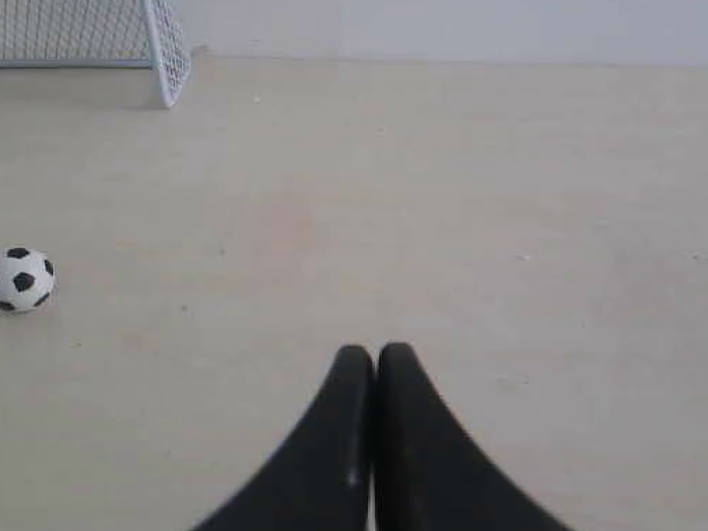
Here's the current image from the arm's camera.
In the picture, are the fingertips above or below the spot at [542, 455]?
Above.
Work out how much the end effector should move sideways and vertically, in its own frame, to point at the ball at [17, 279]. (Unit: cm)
18.9 cm left / 9.1 cm down.
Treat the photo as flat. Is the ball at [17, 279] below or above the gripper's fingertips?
Above.
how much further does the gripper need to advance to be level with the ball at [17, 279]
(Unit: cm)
23.2 cm.
